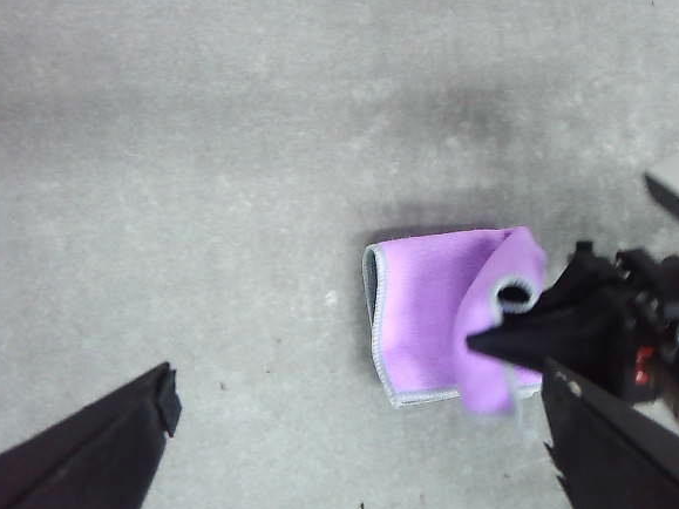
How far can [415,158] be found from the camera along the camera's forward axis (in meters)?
0.38

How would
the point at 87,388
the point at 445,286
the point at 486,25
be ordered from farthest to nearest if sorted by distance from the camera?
the point at 486,25
the point at 445,286
the point at 87,388

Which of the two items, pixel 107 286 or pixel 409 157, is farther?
pixel 409 157

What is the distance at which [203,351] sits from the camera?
32.9 centimetres

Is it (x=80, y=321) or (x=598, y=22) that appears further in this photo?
(x=598, y=22)

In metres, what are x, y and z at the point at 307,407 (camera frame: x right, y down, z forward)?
(-0.020, 0.099, 0.347)

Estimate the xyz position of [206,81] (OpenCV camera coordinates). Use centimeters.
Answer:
(-8.2, -10.8, 33.5)

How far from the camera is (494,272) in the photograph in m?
0.30

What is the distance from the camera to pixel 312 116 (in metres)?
0.35

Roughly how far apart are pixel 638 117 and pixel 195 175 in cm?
36.6

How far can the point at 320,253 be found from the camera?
0.35m

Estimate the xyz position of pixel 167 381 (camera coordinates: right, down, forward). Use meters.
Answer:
(-0.036, 0.027, 0.115)

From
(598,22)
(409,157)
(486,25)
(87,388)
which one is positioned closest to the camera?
(87,388)

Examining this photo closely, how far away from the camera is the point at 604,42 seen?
436 millimetres

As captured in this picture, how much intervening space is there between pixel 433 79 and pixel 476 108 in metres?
0.04

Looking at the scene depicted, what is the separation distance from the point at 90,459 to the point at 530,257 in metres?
0.27

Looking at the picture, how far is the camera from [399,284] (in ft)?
1.13

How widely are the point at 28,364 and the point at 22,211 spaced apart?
84 millimetres

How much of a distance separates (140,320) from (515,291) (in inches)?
8.60

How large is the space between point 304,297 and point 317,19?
187mm

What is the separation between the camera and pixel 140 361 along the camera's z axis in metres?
0.32

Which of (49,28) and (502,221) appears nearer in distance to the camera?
(49,28)

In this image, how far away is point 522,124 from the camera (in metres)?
0.41
